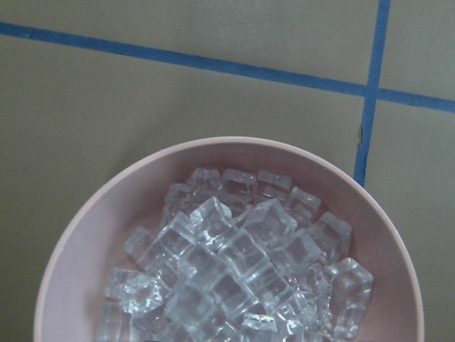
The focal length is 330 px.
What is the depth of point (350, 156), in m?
0.28
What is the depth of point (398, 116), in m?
0.28
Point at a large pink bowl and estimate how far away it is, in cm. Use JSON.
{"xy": [87, 251], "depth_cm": 19.2}
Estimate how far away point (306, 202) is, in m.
0.22
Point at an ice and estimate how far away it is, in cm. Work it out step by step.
Location: (330, 231)
Edges: (323, 214), (341, 254)
Size in pixels = sqrt((341 - 323)^2 + (254 - 214)^2) = 44 px
Actual size: about 2.8 cm
Depth = focal length * actual size / size in pixels = 330 * 2.8 / 44 = 21.0 cm
